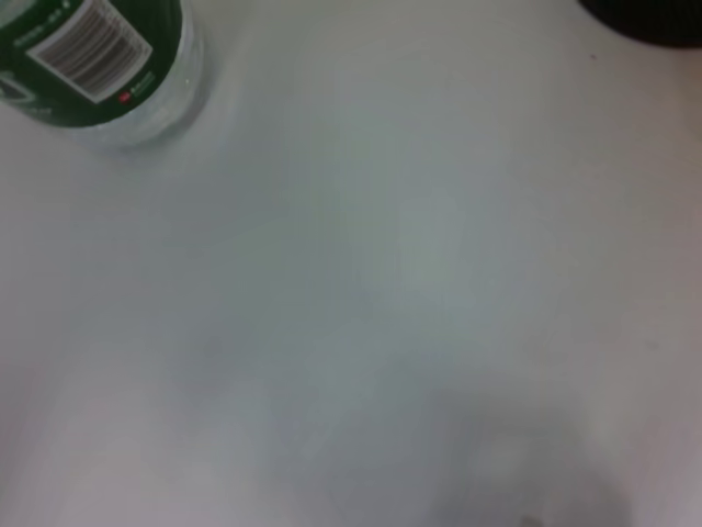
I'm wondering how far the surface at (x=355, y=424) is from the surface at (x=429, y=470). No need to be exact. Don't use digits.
One inch.
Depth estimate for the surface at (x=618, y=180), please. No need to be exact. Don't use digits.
Eight inches.
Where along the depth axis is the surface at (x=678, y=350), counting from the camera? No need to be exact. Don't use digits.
Eight inches.
